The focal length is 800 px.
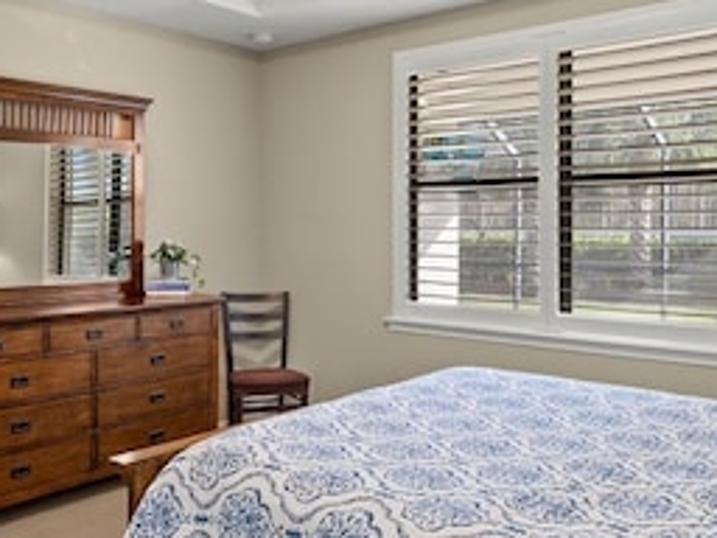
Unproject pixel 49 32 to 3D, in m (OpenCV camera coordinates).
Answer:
(-1.61, -1.22, 3.96)

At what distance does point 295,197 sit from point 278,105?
62cm

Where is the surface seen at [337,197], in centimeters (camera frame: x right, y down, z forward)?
(-15, -44, 483)

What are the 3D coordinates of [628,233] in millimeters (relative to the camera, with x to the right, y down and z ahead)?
(1247, -172, 3855)

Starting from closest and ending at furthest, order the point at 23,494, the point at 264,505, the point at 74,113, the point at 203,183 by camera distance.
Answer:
1. the point at 264,505
2. the point at 23,494
3. the point at 74,113
4. the point at 203,183

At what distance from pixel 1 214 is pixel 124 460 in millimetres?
2198

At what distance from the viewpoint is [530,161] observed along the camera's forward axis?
4.17 meters

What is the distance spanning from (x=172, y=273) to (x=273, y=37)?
156 cm

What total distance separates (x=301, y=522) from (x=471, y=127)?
9.94ft

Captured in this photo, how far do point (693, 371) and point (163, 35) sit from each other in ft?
10.8

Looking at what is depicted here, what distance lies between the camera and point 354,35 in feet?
15.5

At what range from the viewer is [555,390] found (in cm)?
276

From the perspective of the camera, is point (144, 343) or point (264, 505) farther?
point (144, 343)

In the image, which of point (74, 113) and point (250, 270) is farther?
point (250, 270)

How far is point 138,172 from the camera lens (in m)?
4.33

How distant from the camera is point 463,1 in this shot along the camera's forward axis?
416 centimetres

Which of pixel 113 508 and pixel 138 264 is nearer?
pixel 113 508

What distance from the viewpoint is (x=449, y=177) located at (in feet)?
14.6

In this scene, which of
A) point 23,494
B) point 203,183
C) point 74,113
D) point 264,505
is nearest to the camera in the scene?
point 264,505

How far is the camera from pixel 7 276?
376 cm

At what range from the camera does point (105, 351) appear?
3.76 metres

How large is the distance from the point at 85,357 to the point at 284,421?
5.88ft

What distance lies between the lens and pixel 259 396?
444 cm
